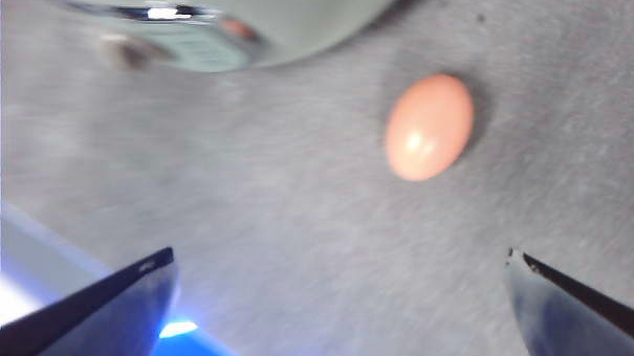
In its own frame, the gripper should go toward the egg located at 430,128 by 5 cm right and 0 cm up.
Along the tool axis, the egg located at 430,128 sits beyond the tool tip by 12 cm.
